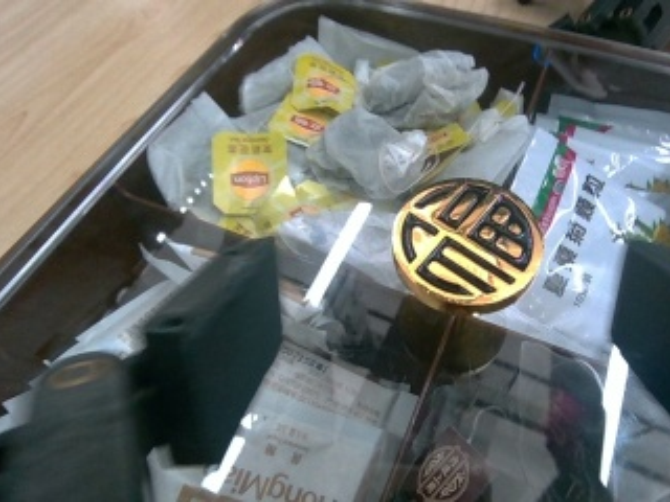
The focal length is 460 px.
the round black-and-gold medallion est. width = 3.1 cm
